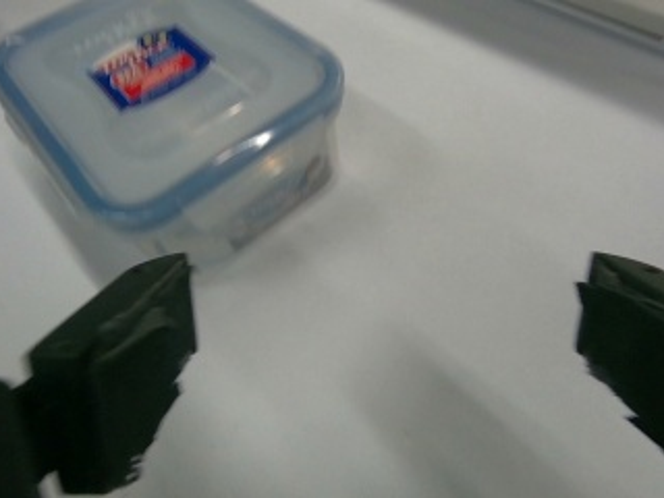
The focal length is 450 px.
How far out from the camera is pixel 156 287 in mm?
74

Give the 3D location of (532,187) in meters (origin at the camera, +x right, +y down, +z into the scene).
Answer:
(0.079, -0.024, 0.176)

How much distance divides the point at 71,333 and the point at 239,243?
11.4 cm

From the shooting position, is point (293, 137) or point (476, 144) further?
point (476, 144)

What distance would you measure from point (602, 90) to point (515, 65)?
41mm

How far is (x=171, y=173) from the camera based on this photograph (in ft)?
0.42

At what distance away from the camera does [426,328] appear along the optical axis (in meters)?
0.15

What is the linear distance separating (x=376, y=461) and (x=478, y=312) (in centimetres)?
5.8

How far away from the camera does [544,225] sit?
0.17 metres

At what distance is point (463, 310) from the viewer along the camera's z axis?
6.00 inches

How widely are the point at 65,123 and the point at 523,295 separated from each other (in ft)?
0.53

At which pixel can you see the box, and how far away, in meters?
(167, 115), 0.141 meters

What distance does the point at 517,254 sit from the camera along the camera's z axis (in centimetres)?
16.1

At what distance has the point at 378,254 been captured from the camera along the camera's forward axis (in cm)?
16.8

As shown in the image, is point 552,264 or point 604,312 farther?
point 552,264

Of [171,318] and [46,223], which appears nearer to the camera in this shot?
[171,318]

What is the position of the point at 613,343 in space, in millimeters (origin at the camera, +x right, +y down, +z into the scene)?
(52, 17, 81)

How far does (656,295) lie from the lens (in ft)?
0.24
